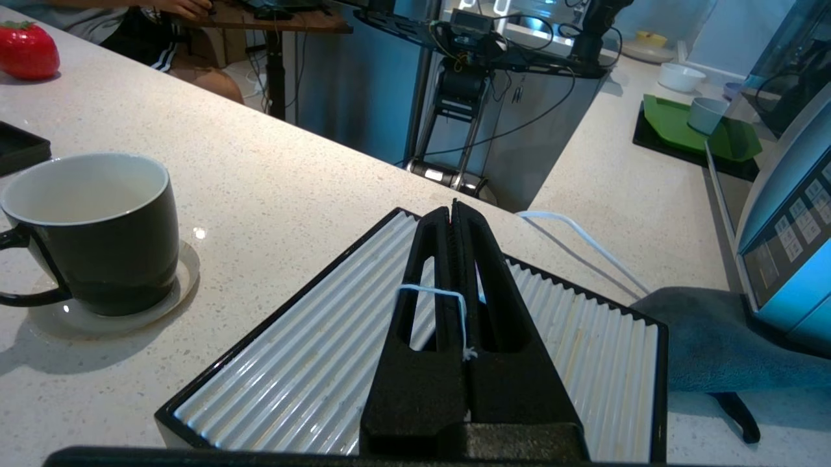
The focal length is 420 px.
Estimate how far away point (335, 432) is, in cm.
11.3
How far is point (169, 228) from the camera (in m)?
0.289
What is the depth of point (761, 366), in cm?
30.9
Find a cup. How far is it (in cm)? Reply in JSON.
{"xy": [87, 205], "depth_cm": 29.2}
